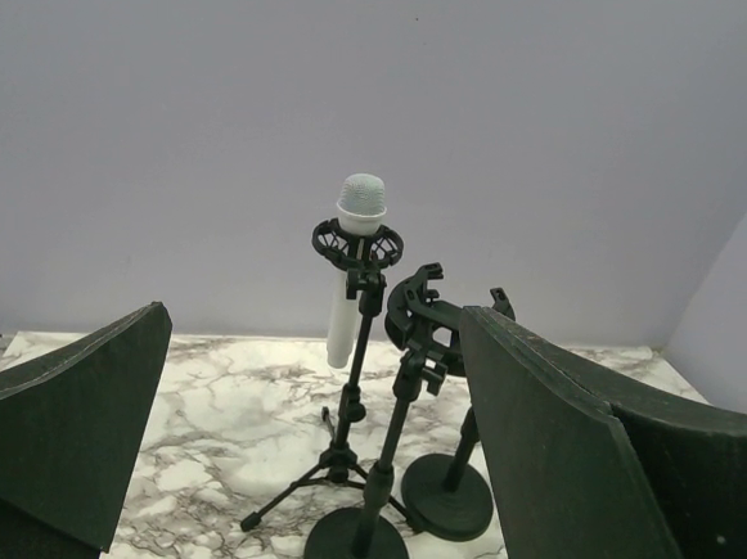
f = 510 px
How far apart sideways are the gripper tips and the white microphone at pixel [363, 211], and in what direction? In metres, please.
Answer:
Right: 0.030 metres
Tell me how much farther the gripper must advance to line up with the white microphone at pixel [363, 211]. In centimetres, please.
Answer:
~26.4 centimetres
